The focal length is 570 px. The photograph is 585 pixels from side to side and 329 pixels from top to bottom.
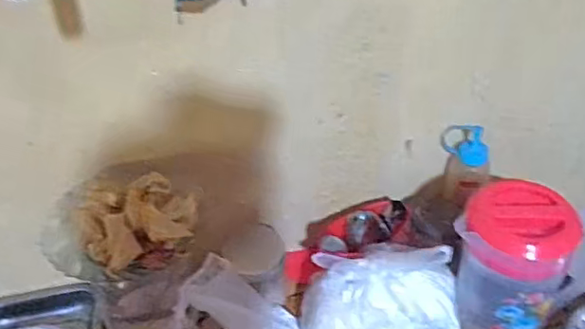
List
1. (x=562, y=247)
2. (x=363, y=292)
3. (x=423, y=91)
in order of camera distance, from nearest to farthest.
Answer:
(x=562, y=247), (x=363, y=292), (x=423, y=91)

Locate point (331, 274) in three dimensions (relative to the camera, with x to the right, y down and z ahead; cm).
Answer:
(5.1, 14.4, 74.4)

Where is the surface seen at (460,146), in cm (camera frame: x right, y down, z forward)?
(26.0, -2.8, 87.3)

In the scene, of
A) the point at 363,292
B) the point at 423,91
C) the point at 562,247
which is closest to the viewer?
the point at 562,247

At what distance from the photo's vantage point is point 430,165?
2.923 ft

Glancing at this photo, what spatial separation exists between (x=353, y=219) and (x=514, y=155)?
0.970 feet

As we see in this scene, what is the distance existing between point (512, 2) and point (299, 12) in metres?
0.310

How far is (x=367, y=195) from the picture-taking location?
87.5cm

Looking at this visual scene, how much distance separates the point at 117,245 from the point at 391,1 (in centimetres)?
44.6

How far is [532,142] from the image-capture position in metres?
0.914

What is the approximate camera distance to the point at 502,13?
0.787 m

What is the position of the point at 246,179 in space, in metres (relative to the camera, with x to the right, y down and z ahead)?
(-0.069, 0.023, 0.872)

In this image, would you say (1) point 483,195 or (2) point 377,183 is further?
(2) point 377,183

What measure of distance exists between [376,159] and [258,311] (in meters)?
0.279

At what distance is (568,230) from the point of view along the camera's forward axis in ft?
2.108

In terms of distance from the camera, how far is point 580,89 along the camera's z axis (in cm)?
88.6

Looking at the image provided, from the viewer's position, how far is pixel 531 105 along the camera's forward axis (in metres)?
0.882

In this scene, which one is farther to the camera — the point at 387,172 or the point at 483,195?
the point at 387,172

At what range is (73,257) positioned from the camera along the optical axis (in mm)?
644

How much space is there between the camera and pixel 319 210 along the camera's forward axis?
2.909 ft

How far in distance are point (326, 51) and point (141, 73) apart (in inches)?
9.20

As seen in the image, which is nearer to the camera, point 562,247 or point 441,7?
point 562,247

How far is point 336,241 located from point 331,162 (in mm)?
128
